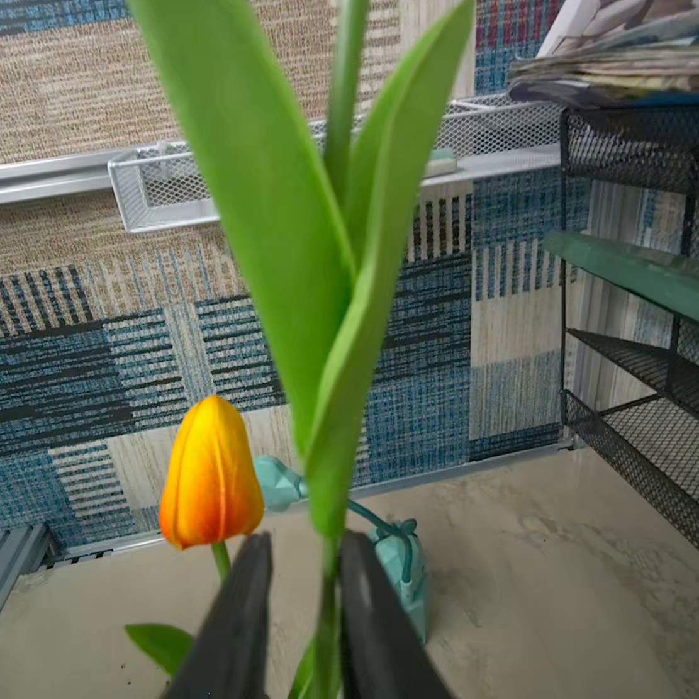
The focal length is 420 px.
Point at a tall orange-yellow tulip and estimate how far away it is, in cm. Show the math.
Location: (213, 506)
Edges: (166, 481), (251, 459)
Size in pixels = sqrt((251 - 166)^2 + (481 - 459)^2) = 88 px
Real size ≈ 2.7 cm
Distance = focal length * real size / size in pixels = 420 * 2.7 / 88 = 12.9 cm
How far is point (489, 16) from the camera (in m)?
0.403
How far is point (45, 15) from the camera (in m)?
0.363
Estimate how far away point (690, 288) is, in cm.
25.9
